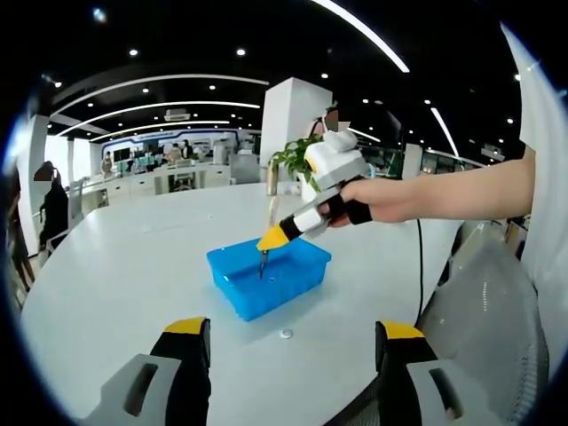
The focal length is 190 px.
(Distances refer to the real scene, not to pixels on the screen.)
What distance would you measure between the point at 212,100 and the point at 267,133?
207.7cm

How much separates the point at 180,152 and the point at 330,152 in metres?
5.142

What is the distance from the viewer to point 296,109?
264.7cm

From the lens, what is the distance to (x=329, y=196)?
0.224 metres

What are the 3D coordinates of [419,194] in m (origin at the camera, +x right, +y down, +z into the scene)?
(0.150, -0.042, 0.187)

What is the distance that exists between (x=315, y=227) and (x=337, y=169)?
0.256 ft

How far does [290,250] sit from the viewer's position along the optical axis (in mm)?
375

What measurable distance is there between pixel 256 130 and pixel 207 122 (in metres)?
1.503

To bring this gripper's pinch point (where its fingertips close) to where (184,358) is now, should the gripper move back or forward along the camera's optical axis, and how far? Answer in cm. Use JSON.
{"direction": "back", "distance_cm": 5.8}

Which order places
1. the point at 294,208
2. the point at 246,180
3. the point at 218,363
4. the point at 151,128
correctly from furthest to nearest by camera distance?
the point at 151,128 → the point at 246,180 → the point at 294,208 → the point at 218,363

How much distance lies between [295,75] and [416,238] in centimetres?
319.9

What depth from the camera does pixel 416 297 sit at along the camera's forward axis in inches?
10.95

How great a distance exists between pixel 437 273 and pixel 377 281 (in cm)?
18.5

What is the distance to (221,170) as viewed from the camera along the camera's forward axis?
8.359 feet

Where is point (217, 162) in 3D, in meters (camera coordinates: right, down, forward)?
(-1.379, -1.207, 3.016)

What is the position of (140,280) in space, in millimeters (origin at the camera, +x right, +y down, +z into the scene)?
(-291, 95, 256)

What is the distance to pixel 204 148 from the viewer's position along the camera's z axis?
4.451 metres

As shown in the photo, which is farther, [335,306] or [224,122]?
[224,122]

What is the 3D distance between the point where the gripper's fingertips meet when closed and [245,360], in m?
0.121

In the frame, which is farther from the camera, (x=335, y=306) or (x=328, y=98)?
(x=328, y=98)

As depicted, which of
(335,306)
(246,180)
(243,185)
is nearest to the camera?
(335,306)

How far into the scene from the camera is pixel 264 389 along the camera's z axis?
139 mm

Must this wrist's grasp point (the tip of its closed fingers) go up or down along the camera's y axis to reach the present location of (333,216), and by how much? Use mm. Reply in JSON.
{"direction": "up", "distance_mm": 76}

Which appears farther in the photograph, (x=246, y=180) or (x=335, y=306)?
(x=246, y=180)

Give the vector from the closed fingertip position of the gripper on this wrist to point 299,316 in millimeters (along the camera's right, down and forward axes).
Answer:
(4, 64, 129)

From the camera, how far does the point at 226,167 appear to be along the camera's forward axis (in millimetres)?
2542

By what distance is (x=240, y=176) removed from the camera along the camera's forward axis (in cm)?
249.4
